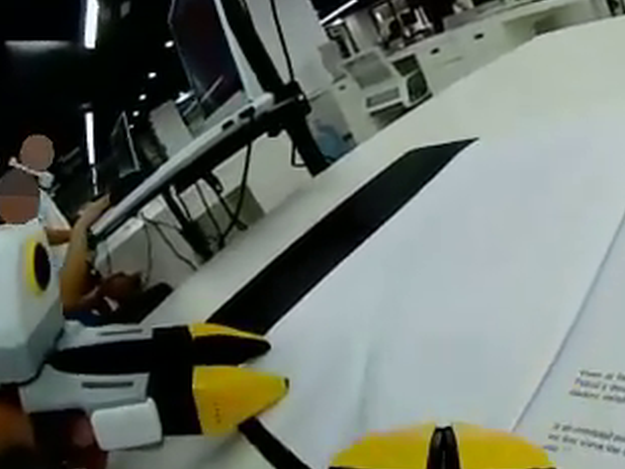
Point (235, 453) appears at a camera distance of 18.4 cm.
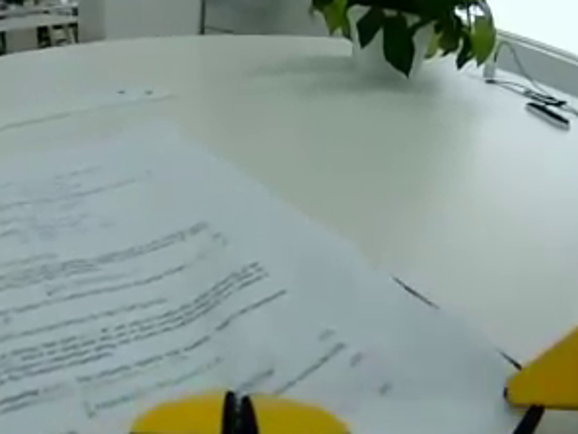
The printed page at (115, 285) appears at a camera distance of 15.6 cm.
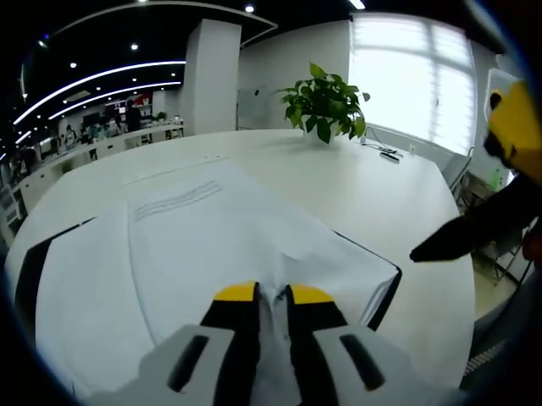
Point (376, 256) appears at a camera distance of 14.4 cm.
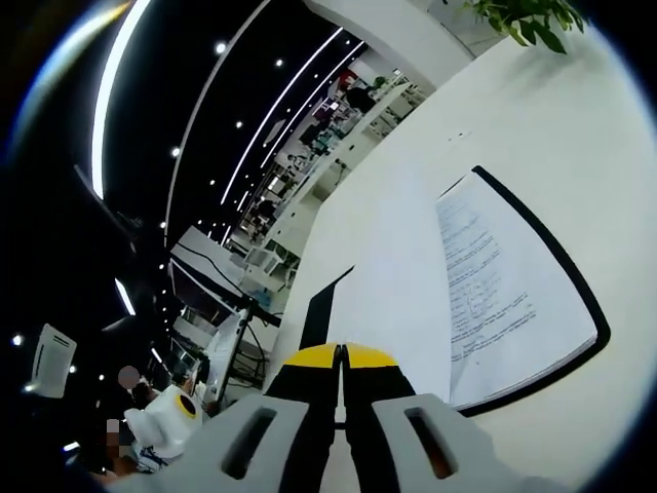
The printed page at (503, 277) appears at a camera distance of 16.3 cm.
